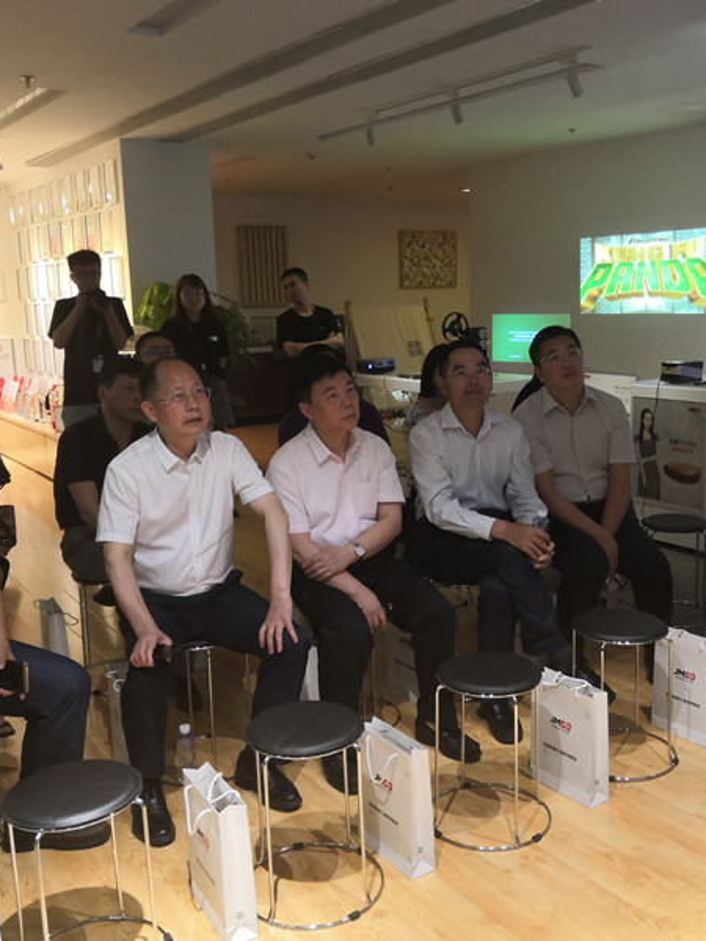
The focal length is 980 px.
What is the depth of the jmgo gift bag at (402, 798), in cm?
265.7
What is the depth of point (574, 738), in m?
2.897
